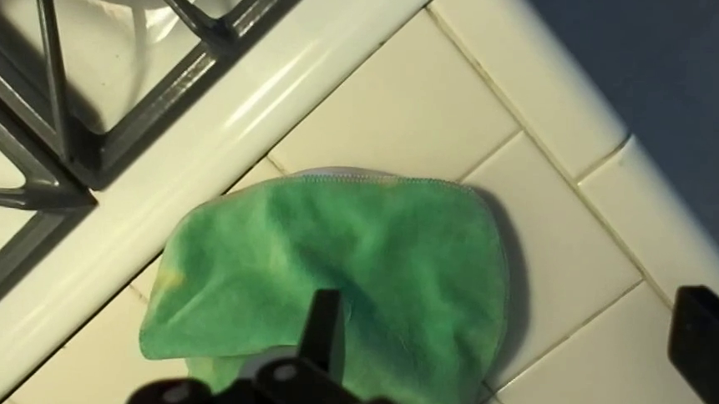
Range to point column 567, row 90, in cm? 31.7 cm or so.
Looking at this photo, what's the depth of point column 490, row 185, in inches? Somewhere near 13.1 in.
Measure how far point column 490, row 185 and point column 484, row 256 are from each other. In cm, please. 4.5 cm
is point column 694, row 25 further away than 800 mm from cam yep
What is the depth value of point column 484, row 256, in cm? Around 30.8 cm.
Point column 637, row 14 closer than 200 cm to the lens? yep
